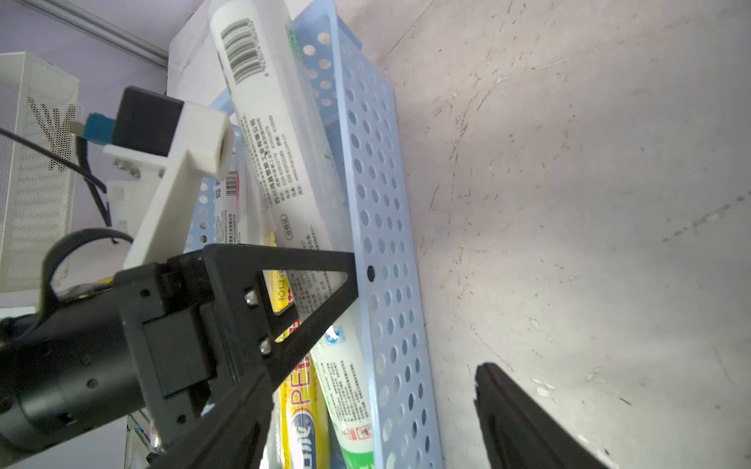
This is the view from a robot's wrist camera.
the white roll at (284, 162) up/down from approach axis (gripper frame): 2 in up.
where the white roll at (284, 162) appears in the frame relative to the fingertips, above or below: Above.
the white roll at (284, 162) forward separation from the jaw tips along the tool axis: 3 in.
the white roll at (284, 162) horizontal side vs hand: Left.
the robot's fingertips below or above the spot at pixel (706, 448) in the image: Above.
